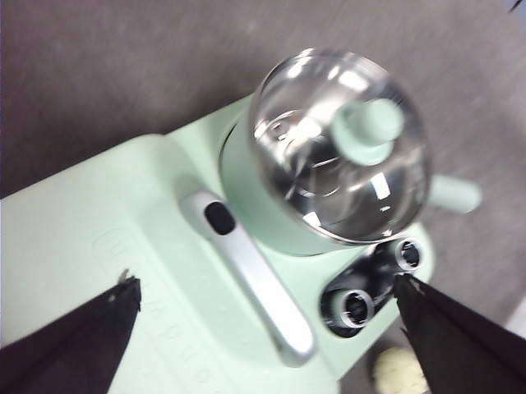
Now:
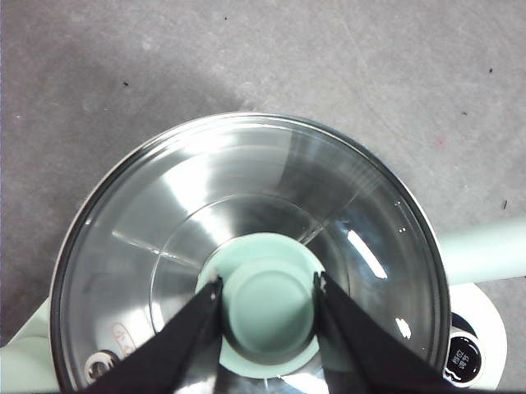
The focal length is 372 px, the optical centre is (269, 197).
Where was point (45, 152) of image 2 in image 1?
[169, 56]
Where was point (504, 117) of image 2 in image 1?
[447, 159]
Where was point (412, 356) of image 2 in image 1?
on the gripper
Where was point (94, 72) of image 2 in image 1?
[215, 25]
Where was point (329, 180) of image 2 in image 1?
hidden
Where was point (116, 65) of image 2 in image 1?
[230, 27]
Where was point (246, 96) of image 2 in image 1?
hidden
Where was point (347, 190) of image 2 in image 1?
hidden
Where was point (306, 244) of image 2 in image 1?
hidden
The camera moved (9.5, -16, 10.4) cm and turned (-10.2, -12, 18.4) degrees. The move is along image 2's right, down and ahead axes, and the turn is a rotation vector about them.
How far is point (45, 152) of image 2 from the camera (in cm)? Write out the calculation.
Same point in image 1: (169, 56)
Lens distortion: small
With the camera's turn undone = (169, 56) rotated by (10.2, 12, -18.4) degrees = (193, 13)
Shift in x = 193 − 45 = 148 px
Pixels from centre = 193 − 269 = -76 px
Depth = (focal length × move right − pixels from centre × move ahead) / shift = (372 × 9.5 − (-76) × 10.4) / 148 = (3534 − (-790.4)) / 148 = 4324.4 / 148 = 29.2 cm
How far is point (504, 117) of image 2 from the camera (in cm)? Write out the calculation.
Same point in image 1: (447, 159)
Lens distortion: small
With the camera's turn undone = (447, 159) rotated by (10.2, 12, -18.4) degrees = (529, 1)
Shift in y = 1 − 117 = -116 px
Pixels from centre = 1 − 197 = -196 px
Depth = (focal length × move down − pixels from centre × move ahead) / shift = (372 × (-16) − (-196) × 10.4) / (-116) = (-5952 − (-2038.4)) / (-116) = -3913.6 / (-116) = 33.7 cm
